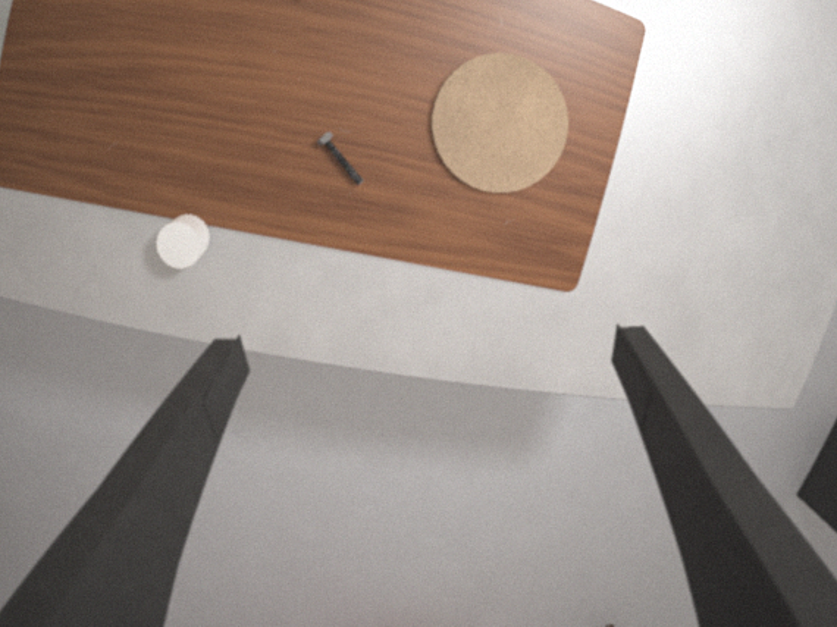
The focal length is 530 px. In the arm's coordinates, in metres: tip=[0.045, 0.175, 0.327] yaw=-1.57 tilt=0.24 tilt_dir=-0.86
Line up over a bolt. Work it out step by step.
Bolt: at (339, 157)
Going straight down, the gripper lands at: (376, 202)
Gap right in the image: about -0.023 m
Gap up in the image: about 0.032 m
Image right, in the arm's axes = (cos(yaw), sin(yaw)) = (cos(-1.57), sin(-1.57)) = (0.001, -1.000)
Image up, in the arm's axes = (-sin(yaw), cos(yaw)) = (1.000, 0.001)
Move = gap right * image right + gap up * image up = -0.023 * (0.001, -1.000) + 0.032 * (1.000, 0.001) = (0.032, 0.023) m
Goal = tip + move = (0.045, 0.175) + (0.032, 0.023) = (0.077, 0.198) m
Length of the move = sqrt(0.032^2 + 0.023^2) = 0.039 m
Already lined up (within 0.02 m)? 0.039 >= 0.02, so no
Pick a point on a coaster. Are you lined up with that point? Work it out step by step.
Coaster: at (499, 122)
Going straight down, the gripper lands at: (376, 202)
Gap right in the image: about 0.086 m
Gap up in the image: about 0.050 m
Image right, in the arm's axes = (cos(yaw), sin(yaw)) = (cos(-1.57), sin(-1.57)) = (0.001, -1.000)
Image up, in the arm's axes = (-sin(yaw), cos(yaw)) = (1.000, 0.001)
Move = gap right * image right + gap up * image up = 0.086 * (0.001, -1.000) + 0.050 * (1.000, 0.001) = (0.050, -0.086) m
Goal = tip + move = (0.045, 0.175) + (0.050, -0.086) = (0.095, 0.089) m
Length of the move = sqrt(0.050^2 + (-0.086)^2) = 0.099 m
Lined up (within 0.02 m)? 0.099 >= 0.02, so no
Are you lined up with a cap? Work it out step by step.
Cap: at (182, 241)
Going straight down, the gripper lands at: (376, 202)
Gap right in the image: about -0.130 m
Gap up in the image: about -0.009 m
Image right, in the arm's axes = (cos(yaw), sin(yaw)) = (cos(-1.57), sin(-1.57)) = (0.001, -1.000)
Image up, in the arm's axes = (-sin(yaw), cos(yaw)) = (1.000, 0.001)
Move = gap right * image right + gap up * image up = -0.130 * (0.001, -1.000) + (-0.009) * (1.000, 0.001) = (-0.009, 0.130) m
Goal = tip + move = (0.045, 0.175) + (-0.009, 0.130) = (0.036, 0.305) m
Length of the move = sqrt((-0.009)^2 + 0.130^2) = 0.130 m
Lined up (within 0.02 m)? 0.130 >= 0.02, so no
